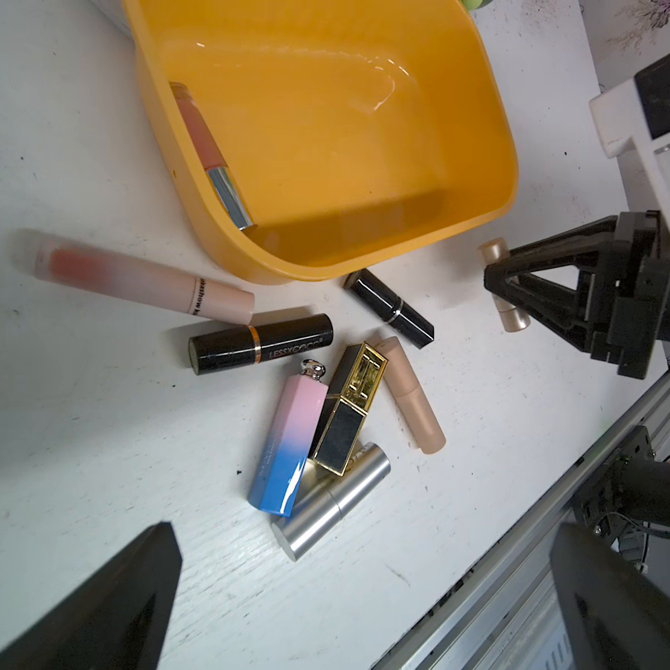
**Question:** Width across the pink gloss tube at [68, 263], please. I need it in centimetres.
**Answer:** 1.9 cm

